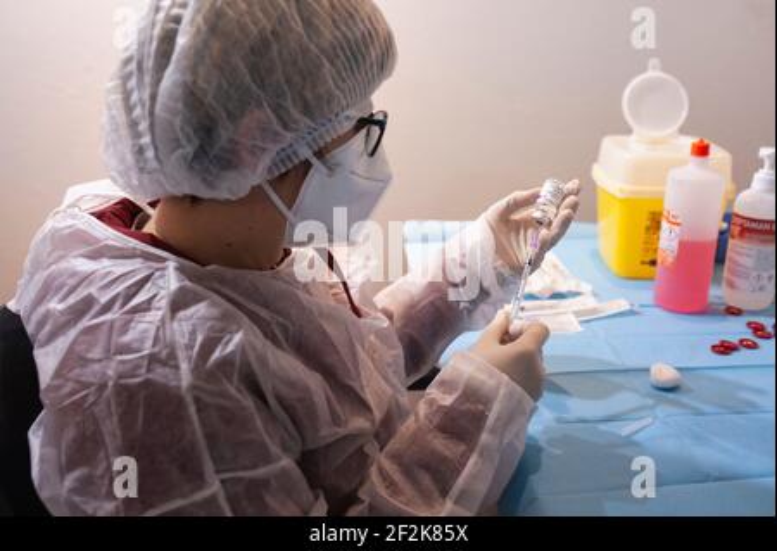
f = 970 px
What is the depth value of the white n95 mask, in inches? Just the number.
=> 40.2
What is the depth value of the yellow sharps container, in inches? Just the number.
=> 49.6
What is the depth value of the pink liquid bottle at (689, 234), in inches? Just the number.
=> 45.2
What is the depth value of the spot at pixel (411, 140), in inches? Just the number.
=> 65.3
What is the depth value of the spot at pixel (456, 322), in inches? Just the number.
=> 47.1
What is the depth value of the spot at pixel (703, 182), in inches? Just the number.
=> 45.0
